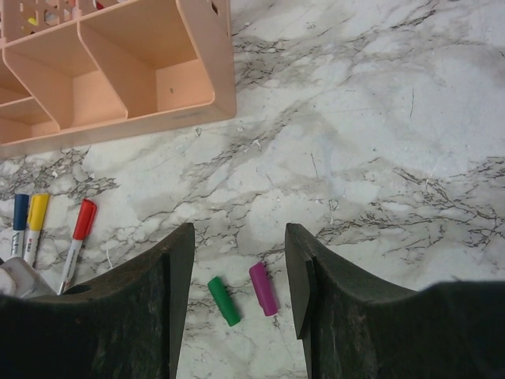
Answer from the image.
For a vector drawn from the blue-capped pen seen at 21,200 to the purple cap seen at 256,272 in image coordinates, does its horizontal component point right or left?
Right.

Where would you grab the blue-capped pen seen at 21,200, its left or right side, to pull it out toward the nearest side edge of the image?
Left.

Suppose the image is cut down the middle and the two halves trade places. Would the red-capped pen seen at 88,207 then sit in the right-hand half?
Yes.

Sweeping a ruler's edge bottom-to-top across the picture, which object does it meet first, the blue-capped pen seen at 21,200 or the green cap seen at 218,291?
The green cap.

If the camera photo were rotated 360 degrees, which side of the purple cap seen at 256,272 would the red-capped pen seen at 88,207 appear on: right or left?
Left.

